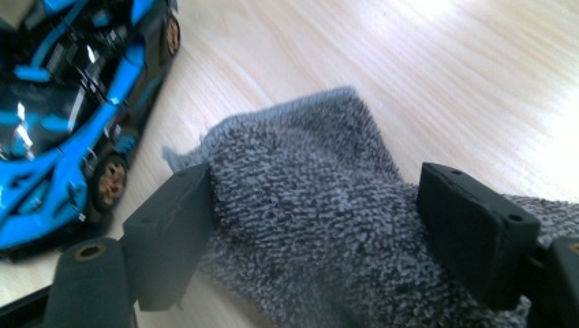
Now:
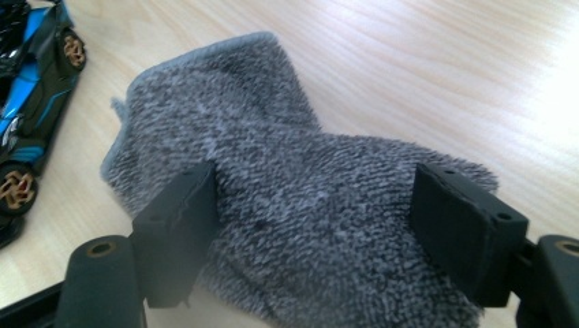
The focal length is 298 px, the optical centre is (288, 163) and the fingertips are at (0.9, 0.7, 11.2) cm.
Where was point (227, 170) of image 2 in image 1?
[369, 223]
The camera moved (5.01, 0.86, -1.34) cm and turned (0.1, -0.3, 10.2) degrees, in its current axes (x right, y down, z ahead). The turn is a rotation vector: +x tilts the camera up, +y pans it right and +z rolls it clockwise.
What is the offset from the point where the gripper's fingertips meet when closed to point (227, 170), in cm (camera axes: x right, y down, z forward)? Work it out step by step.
Match in image 1: (369, 223)
Lens distortion: small
Without the rotation = (369, 223) rotated by (-0.1, 0.3, -10.2) degrees = (380, 208)
Parallax in x = 380 - 227 = 153 px
Pixels from centre = 380 - 288 = 92 px
Depth = (focal length * move right - pixels from centre * move ahead) / parallax = (298 * 5.01 - 92 * (-1.34)) / 153 = (1492.98 - (-123.28)) / 153 = 1616.26 / 153 = 10.6 cm
Right of the camera = (x - centre x) * depth / focal length = (227 - 288) * 10.6 / 298 = -2.2 cm
Down from the camera = (y - centre y) * depth / focal length = (170 - 163) * 10.6 / 298 = 0.2 cm
From the fingertips = (right, down, depth) - fingertips = (-2.2, 0.2, 10.6) - (0.9, 0.7, 11.2) = (-3.1, -0.5, -0.6) cm
Between the fingers? maybe
